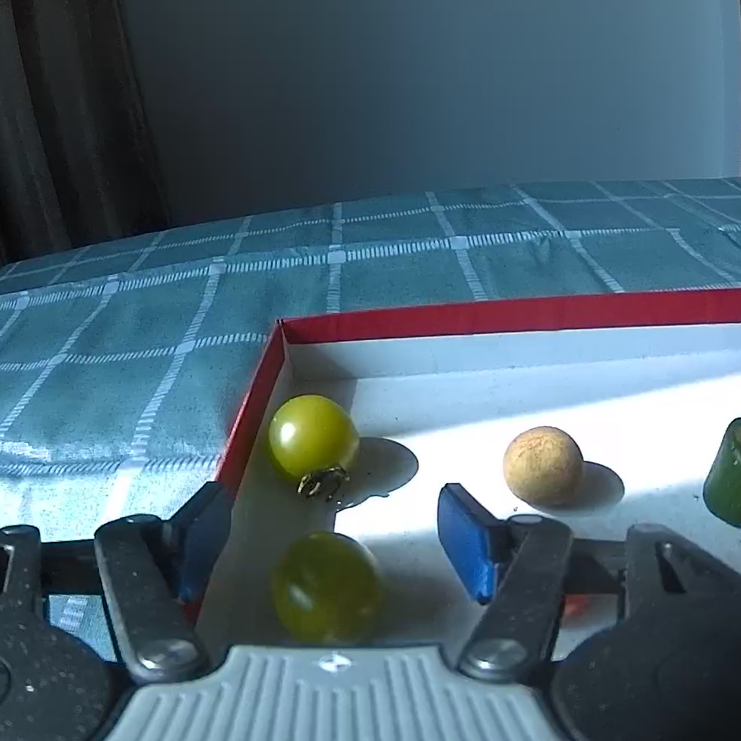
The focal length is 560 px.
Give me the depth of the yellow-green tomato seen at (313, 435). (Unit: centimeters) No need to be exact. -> 20 cm.
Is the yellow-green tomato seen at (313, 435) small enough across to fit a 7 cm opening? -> Yes.
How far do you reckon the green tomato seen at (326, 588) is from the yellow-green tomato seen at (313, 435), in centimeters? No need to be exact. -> 7 cm.
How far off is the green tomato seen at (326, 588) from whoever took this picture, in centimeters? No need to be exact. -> 14 cm.
